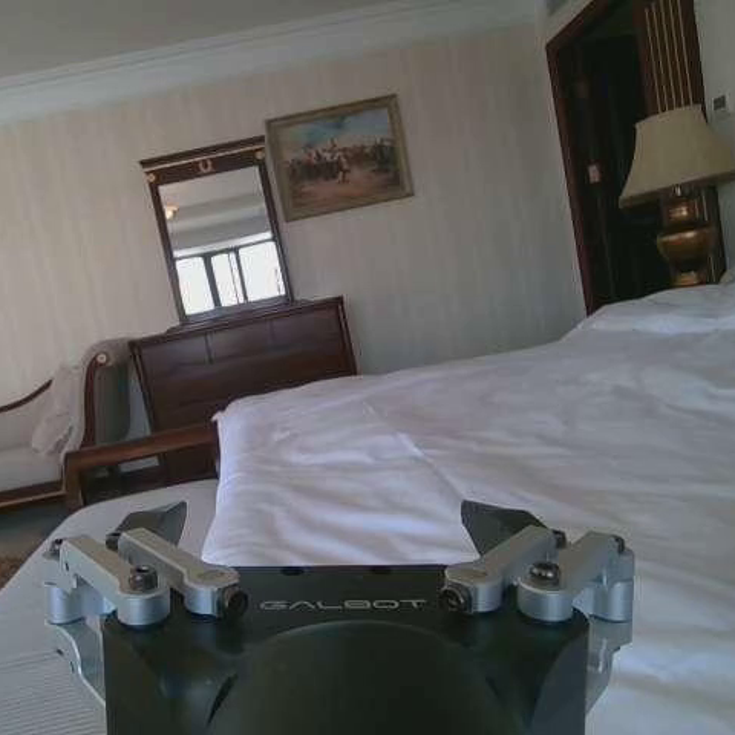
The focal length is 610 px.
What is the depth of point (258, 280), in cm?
362.6
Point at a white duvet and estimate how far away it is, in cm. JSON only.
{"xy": [634, 427], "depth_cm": 77.6}
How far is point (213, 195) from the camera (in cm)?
356.4
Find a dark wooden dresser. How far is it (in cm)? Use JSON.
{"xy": [195, 368], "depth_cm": 319.7}
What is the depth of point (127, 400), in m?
3.469
